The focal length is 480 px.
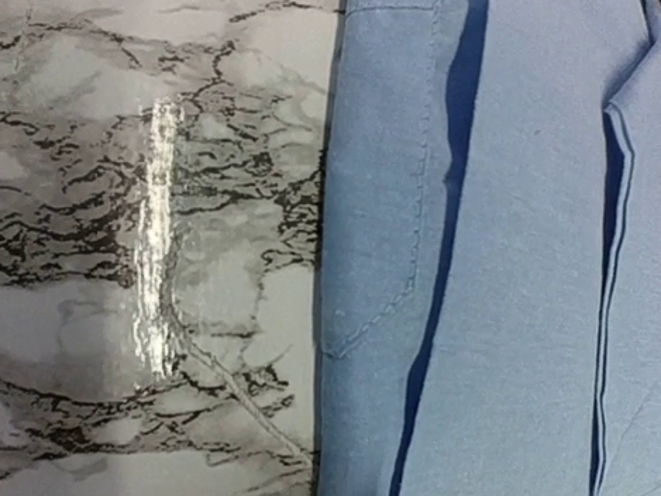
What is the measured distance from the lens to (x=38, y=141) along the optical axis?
0.075 metres

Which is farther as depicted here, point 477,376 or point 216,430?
point 477,376

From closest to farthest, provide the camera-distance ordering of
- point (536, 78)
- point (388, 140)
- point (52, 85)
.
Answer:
point (52, 85), point (388, 140), point (536, 78)

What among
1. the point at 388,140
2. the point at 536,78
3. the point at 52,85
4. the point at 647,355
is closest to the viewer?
the point at 52,85

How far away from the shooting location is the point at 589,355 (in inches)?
5.58

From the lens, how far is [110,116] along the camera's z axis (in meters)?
0.082

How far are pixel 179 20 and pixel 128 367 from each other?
0.070 meters

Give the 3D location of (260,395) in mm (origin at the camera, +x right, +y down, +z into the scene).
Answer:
(-15, 30, 95)

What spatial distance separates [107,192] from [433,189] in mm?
70

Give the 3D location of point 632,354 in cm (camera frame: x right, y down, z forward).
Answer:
(12.1, 4.1, 16.1)

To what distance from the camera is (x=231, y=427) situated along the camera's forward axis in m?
0.092

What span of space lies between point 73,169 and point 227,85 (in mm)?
35

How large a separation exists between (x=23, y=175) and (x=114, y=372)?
0.041 m

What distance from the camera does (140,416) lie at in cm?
8.3

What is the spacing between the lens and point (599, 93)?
147 millimetres

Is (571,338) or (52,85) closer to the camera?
(52,85)

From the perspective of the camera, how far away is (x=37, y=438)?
7.3 centimetres

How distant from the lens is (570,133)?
0.135 m

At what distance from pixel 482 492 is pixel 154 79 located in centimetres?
13.4

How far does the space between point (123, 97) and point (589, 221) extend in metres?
0.136

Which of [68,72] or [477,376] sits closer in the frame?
[68,72]

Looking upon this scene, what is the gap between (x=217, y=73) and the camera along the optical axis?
92mm

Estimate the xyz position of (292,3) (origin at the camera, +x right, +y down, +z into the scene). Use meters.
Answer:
(-0.009, -0.056, 0.100)
